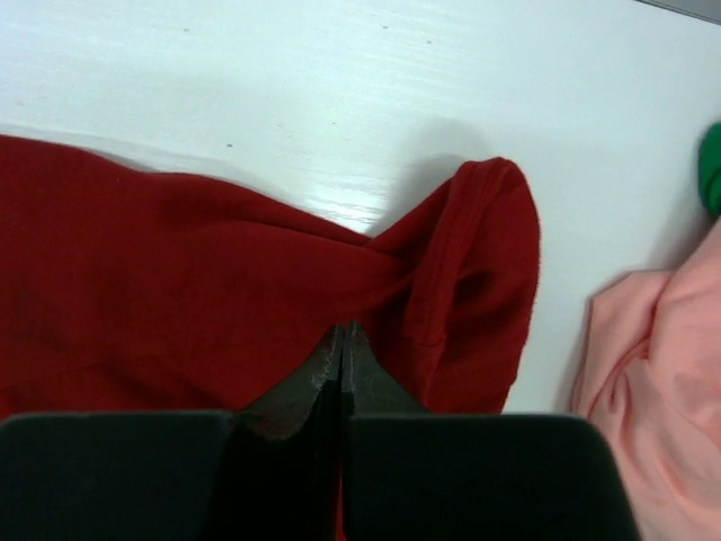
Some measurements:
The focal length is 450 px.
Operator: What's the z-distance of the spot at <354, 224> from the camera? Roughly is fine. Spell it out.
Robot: Eighteen centimetres
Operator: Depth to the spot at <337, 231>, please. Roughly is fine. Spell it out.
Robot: Eighteen centimetres
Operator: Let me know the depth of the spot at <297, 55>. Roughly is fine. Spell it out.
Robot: Seventeen centimetres
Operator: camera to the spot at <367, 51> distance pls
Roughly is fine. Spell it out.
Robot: Seventeen centimetres
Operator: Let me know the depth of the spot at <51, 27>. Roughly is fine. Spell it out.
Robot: Fifteen centimetres
